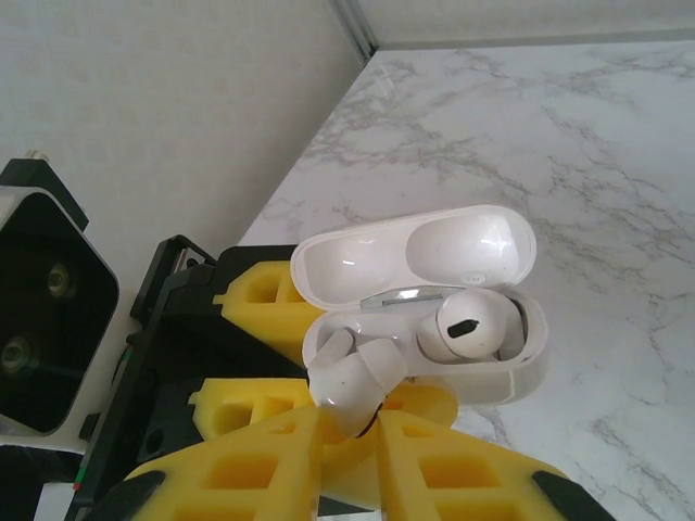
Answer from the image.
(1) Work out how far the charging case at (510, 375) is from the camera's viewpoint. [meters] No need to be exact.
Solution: 0.09
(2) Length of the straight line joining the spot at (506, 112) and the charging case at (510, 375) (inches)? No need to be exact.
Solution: 21
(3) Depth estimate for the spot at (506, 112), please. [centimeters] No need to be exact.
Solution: 56
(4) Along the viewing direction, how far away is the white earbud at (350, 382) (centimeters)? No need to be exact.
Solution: 9
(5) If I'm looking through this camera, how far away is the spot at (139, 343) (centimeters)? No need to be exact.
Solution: 13
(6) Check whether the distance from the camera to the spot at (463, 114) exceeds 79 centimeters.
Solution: No.
